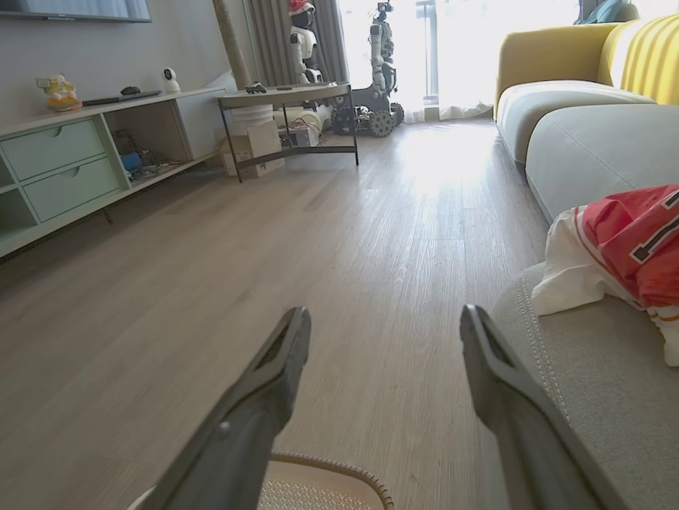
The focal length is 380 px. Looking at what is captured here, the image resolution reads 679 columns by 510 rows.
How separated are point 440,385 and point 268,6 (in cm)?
399.1

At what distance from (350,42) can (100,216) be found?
2872 mm

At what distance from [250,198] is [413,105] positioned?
8.169 ft

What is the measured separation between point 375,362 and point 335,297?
1.014 feet

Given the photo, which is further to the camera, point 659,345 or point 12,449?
point 12,449

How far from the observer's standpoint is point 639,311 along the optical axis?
12.58 inches

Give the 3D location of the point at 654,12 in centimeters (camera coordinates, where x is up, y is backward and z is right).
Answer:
(160.1, -224.7, 206.6)

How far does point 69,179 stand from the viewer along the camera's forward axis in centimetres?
163.2

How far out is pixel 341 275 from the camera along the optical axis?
4.006ft

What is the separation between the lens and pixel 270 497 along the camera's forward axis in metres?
0.490

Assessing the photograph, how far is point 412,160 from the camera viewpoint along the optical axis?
245.5cm

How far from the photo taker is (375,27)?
3125 millimetres

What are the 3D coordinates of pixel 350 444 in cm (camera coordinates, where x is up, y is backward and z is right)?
(-33.4, -67.2, 2.1)

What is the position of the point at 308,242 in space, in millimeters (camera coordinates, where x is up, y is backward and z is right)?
(45, -1488, -115)

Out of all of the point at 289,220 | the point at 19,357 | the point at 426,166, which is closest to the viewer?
the point at 19,357

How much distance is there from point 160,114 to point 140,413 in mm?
1873

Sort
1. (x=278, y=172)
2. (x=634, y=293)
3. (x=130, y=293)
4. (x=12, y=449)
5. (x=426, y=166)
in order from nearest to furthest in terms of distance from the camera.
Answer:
(x=634, y=293) < (x=12, y=449) < (x=130, y=293) < (x=426, y=166) < (x=278, y=172)

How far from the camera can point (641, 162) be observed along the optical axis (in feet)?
2.368

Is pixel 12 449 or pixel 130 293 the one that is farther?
pixel 130 293

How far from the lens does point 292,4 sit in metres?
3.105

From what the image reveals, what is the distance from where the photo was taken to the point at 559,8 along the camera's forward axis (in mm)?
3191

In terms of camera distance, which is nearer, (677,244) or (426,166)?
(677,244)

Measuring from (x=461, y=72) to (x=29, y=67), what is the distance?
330.7cm
